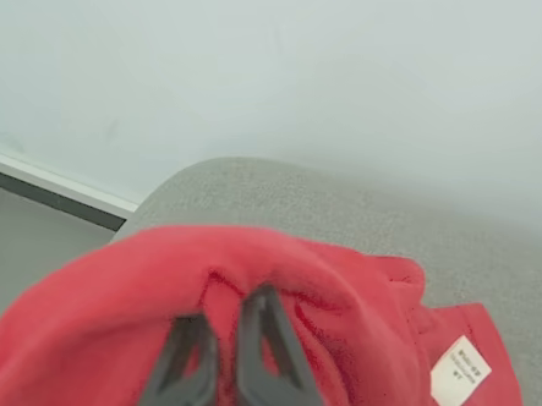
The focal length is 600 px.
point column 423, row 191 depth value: 0.667 m
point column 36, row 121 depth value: 0.805 m
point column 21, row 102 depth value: 0.793 m
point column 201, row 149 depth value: 0.736 m
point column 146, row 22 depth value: 0.660 m
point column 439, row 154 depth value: 0.637 m
